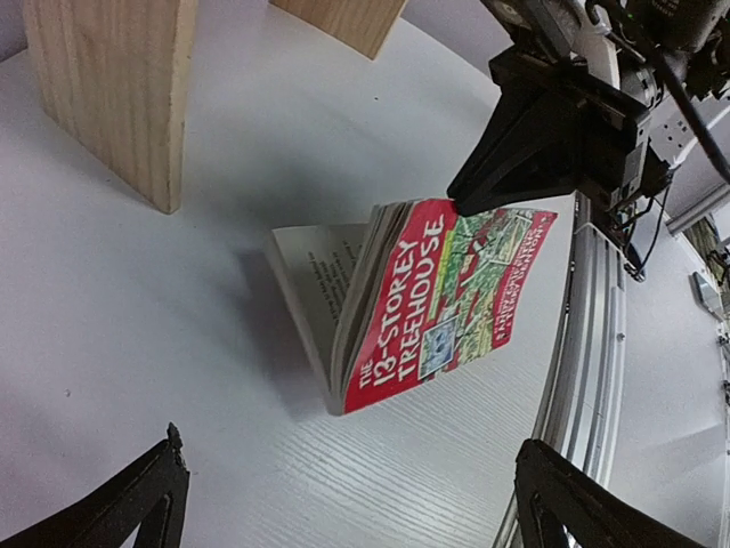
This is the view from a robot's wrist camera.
- Need to know how much deeper point (363, 203) is than point (479, 172).
Options: 8.3 cm | 25.9 cm | 17.7 cm | 12.1 cm
- 17.7 cm
- I'd like the distance from the camera to point (504, 352).
Options: 64.6 cm | 34.7 cm
- 34.7 cm
- Work out which of point (130, 162) and point (478, 190) is closer to the camera.
Options: point (478, 190) | point (130, 162)
- point (478, 190)
